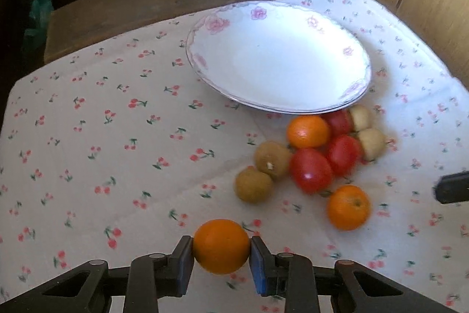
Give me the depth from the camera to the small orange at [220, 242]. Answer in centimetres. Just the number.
13.5
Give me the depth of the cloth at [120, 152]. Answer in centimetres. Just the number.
22.0
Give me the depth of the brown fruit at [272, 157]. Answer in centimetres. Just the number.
19.6
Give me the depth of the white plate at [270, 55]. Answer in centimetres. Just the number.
27.1
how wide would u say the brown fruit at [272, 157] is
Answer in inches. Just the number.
1.1
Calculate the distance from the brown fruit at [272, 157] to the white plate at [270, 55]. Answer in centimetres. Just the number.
14.0
